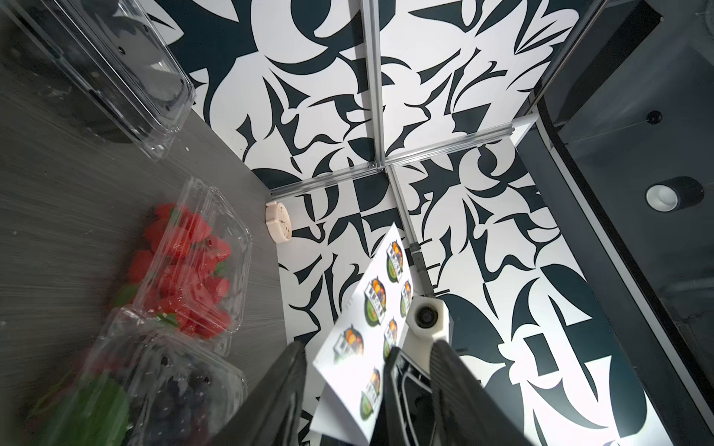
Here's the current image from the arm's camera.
Camera distance of pixel column 564, row 160 in cm? Return JSON.
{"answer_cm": 187}
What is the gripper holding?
A white sheet of colourful labels.
Check whether pixel column 168, row 354 lies at a greater depth than pixel column 232, row 114. Return JSON.
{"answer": false}
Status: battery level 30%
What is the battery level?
30%
Estimate the distance from the camera to the dark grape punnet seen at column 178, row 393. In cm, please. Return JSON.
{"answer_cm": 25}
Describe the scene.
Clear plastic containers sit on a dark wood-look table, one holding red fruit and others holding darker items. Black gripper fingers are at a white sheet with colourful printed labels. Behind are panels with a bold black and white pattern, below a dark ceiling.
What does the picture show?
A gripper with a white sheet of labels beside a table of clear plastic fruit containers, in front of black and white patterned panels.
Find the real distance, not the image one, between pixel column 232, row 114 and the dark grape punnet seen at column 178, row 393. In cm, please. Return JSON.
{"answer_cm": 55}
